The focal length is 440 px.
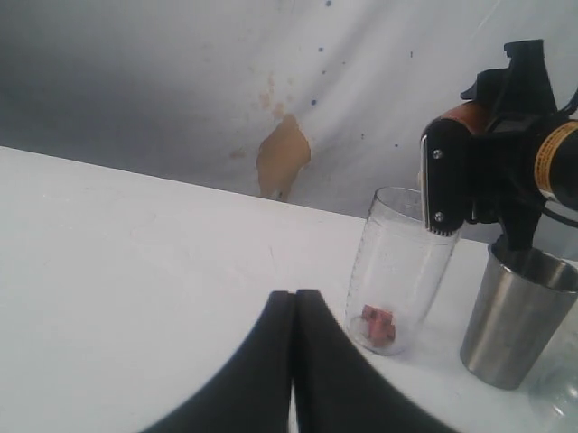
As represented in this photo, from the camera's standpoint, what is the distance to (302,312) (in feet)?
0.329

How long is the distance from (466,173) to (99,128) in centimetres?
74.8

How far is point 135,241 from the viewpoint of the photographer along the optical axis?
1.804ft

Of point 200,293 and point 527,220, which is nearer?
point 527,220

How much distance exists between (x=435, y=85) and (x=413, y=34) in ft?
0.313

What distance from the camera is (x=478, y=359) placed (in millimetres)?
433

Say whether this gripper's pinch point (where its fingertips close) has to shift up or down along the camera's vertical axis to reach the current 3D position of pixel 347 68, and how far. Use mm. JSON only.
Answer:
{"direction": "up", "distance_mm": 260}

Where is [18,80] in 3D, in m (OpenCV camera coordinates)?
(-0.500, -0.215, 0.834)

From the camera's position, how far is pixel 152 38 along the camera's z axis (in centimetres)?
80.1

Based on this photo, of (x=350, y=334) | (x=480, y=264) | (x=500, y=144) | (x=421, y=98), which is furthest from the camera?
(x=421, y=98)

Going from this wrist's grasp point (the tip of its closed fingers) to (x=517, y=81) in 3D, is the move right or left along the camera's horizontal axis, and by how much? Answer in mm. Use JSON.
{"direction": "right", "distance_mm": 162}

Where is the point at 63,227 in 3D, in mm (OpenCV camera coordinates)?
(-272, 38, 545)

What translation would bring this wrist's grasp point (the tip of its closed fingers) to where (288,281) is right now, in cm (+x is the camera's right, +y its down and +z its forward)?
(-0.1, 7.0, 41.2)

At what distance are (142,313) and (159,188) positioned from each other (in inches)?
12.56

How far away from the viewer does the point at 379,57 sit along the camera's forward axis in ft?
2.553

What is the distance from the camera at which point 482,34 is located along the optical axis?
0.745m

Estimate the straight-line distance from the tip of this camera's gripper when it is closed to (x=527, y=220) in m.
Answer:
0.265

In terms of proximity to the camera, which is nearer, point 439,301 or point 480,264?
point 439,301

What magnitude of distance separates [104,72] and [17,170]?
25.6 cm

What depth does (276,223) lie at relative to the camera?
26.84 inches

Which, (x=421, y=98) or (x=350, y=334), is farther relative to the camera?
(x=421, y=98)

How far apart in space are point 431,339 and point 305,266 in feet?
0.566

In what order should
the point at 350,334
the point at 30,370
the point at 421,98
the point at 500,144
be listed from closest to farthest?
1. the point at 500,144
2. the point at 30,370
3. the point at 350,334
4. the point at 421,98

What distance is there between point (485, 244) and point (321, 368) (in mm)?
787

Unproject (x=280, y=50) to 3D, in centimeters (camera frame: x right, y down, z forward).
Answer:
(-1.3, -26.1, 79.4)

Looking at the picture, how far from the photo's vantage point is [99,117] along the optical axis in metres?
0.860

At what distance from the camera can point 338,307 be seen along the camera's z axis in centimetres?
50.2
